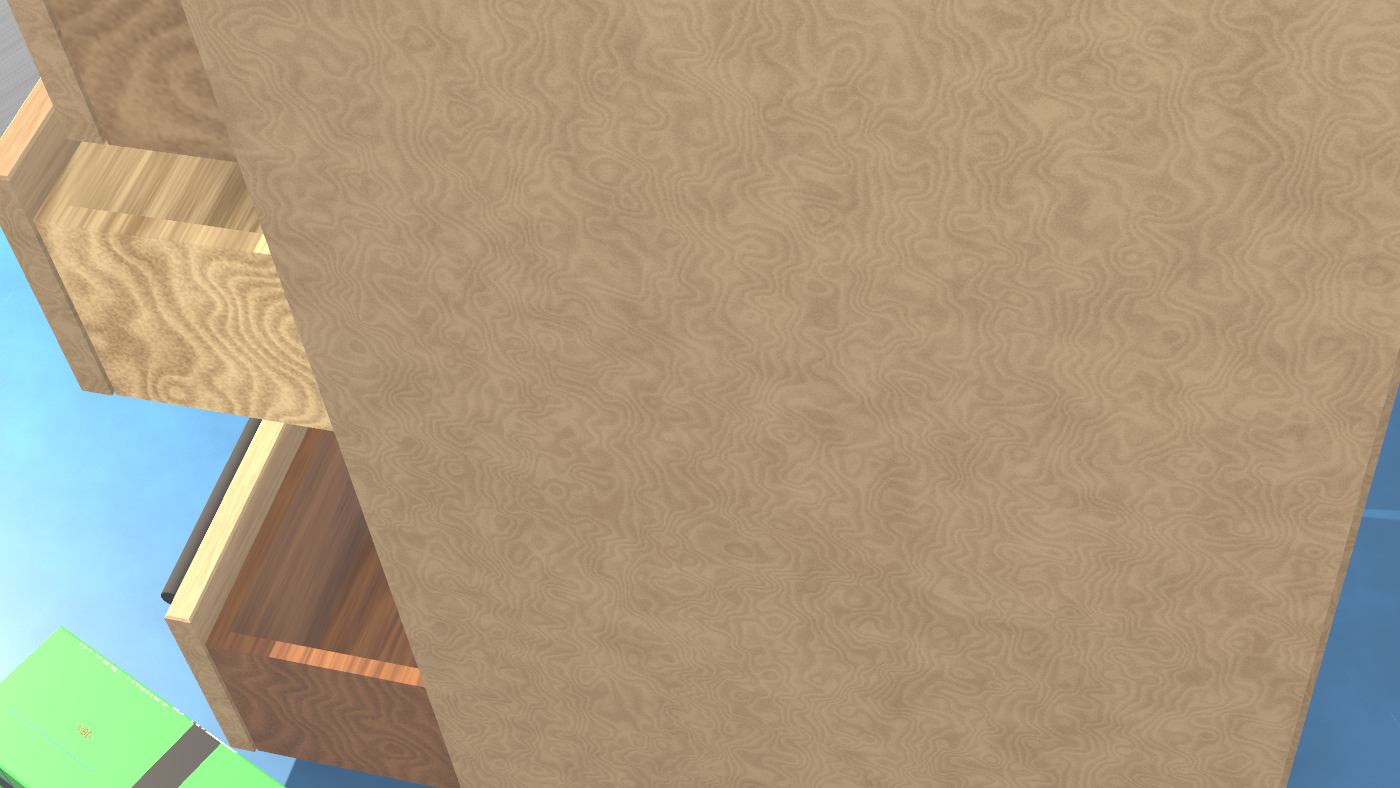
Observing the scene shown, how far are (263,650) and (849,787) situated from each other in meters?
0.263

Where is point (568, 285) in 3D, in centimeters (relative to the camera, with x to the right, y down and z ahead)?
(-3.6, -3.0, 57.8)

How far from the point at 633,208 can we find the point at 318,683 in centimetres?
39.8

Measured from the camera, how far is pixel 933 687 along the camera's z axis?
0.693m

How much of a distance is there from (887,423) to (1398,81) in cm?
18.6

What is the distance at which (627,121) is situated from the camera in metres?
0.521

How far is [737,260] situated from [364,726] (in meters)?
0.419

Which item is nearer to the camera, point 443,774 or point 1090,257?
point 1090,257

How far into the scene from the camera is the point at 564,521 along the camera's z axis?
0.673m

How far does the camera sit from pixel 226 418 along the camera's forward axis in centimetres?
109.4

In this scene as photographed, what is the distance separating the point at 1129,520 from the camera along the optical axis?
59.4cm

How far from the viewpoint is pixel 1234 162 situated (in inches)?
18.84

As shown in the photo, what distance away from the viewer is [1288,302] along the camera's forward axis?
50.9cm

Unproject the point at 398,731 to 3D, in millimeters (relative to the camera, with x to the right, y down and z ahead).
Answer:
(-129, 144, 892)

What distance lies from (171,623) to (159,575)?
0.176 metres

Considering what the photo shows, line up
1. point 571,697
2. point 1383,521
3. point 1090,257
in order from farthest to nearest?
1. point 1383,521
2. point 571,697
3. point 1090,257

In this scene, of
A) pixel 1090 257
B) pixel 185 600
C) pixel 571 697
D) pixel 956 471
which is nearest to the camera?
pixel 1090 257

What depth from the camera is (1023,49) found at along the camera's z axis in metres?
0.469

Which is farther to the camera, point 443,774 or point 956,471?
point 443,774

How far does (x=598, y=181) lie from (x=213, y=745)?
0.999 feet

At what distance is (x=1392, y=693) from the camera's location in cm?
93.6

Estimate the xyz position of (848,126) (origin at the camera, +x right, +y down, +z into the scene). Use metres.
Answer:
(0.036, -0.064, 0.502)
